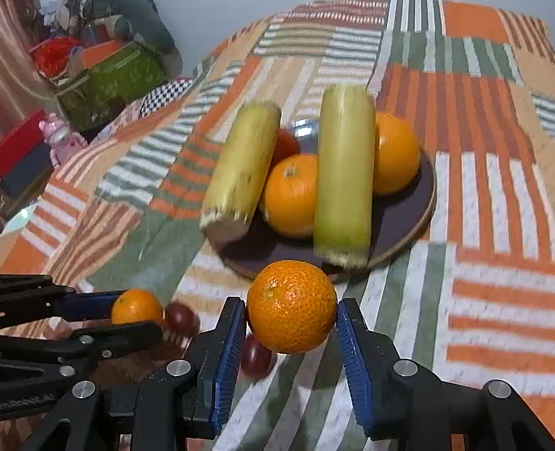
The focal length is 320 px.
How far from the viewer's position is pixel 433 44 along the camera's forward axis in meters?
0.389

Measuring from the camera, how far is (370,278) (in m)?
0.191

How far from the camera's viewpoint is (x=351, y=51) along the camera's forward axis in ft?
1.376

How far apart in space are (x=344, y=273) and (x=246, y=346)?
0.072 metres

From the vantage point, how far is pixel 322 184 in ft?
0.616

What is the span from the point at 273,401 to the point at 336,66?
41.5 cm

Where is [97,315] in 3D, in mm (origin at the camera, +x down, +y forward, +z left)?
(58, 179, 118)

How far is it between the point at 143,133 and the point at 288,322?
44.2cm

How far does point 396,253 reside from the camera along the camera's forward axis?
20.1 centimetres

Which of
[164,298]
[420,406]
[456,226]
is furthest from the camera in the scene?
[164,298]

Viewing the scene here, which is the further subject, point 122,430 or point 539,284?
point 539,284

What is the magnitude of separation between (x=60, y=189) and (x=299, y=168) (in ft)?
1.157

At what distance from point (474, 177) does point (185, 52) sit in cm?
161.6

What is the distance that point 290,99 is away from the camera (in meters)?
0.390

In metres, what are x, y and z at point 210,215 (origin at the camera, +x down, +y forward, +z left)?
(-0.006, 0.200, 0.043)

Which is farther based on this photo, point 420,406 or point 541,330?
point 541,330

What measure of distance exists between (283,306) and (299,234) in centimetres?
11.1

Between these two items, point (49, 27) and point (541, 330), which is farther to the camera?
point (49, 27)

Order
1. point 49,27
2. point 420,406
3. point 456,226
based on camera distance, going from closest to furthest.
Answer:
point 420,406 < point 456,226 < point 49,27

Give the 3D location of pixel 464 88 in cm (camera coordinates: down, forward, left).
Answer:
(-17.3, 32.2, -23.1)

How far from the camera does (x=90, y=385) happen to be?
0.216 feet

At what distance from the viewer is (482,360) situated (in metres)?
0.134

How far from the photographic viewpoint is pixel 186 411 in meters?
0.065
